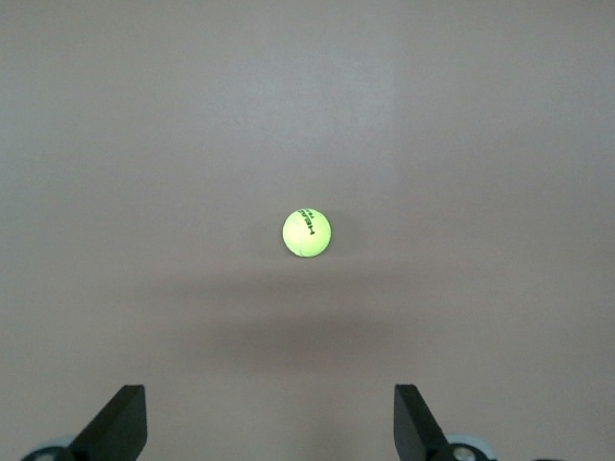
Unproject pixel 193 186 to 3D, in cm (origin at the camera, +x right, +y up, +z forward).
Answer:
(-16.5, 6.3, 60.5)

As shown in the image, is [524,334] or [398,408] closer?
[398,408]

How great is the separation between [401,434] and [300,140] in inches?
19.53

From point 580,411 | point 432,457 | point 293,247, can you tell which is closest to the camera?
point 432,457

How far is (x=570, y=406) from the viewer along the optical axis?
2.155 feet

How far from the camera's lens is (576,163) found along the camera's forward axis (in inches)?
24.00

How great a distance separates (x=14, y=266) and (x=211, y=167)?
0.333 m

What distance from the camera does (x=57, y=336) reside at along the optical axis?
630 millimetres

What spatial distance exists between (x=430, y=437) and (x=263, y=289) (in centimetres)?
52.1

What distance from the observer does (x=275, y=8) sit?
0.575 metres

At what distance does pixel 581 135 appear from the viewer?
0.605m

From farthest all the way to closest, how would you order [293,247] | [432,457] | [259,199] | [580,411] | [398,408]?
[580,411] → [259,199] → [293,247] → [398,408] → [432,457]

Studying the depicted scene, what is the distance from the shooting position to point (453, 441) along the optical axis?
2.047ft

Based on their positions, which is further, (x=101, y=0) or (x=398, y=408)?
(x=101, y=0)

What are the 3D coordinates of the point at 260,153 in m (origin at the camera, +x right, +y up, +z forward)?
(-0.067, 0.109, 0.601)

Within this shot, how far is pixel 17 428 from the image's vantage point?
0.648m

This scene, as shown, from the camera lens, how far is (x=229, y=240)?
616 mm

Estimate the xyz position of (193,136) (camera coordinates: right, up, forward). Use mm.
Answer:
(-162, 134, 596)

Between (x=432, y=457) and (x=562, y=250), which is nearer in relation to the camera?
(x=432, y=457)

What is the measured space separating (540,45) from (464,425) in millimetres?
572

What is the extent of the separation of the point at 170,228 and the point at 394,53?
403 mm

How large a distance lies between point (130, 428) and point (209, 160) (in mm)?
501

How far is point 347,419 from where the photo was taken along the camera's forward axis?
0.653 m
